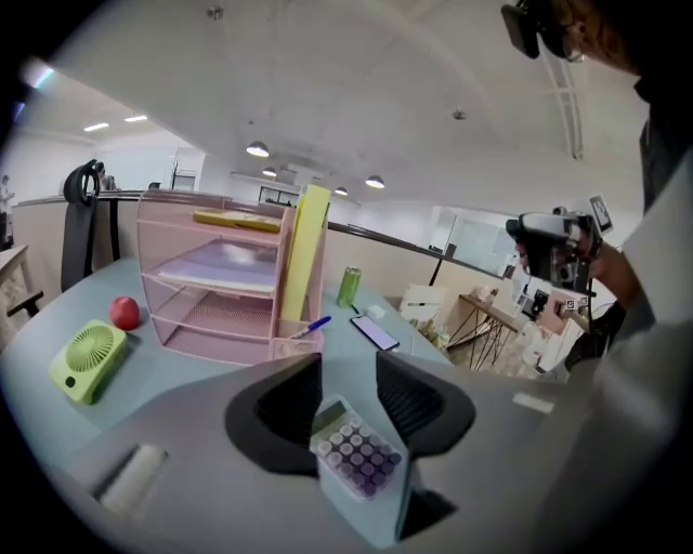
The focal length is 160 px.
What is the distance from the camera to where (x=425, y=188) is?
3.88m

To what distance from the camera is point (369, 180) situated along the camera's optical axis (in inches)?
161.90

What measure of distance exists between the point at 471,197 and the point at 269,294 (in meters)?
3.94

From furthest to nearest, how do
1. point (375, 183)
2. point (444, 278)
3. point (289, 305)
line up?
point (375, 183) > point (444, 278) > point (289, 305)

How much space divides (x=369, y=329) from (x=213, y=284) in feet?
1.34

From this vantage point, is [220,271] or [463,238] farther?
[463,238]

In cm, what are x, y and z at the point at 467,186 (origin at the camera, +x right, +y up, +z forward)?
(250.5, 181.8, 271.6)

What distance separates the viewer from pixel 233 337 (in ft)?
0.75

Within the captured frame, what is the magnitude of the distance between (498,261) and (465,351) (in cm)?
336.2

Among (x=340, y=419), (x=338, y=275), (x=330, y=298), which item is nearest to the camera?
(x=340, y=419)

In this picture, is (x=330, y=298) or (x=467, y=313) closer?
(x=330, y=298)

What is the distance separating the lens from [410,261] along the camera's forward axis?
95.0 cm

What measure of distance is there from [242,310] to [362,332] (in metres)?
0.35

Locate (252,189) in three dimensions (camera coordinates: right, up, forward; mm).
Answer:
(-4131, 3654, 6081)

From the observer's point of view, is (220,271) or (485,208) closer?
(220,271)

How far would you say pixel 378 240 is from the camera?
32.40 inches

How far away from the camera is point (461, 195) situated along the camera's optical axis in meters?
2.88

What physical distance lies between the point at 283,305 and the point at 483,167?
3.98m

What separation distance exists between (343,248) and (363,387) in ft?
1.95

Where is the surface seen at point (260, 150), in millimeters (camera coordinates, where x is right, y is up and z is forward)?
(-1896, 2675, 2805)

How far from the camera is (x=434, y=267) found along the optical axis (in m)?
1.06

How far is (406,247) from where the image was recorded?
0.91 m

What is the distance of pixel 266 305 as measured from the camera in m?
0.47
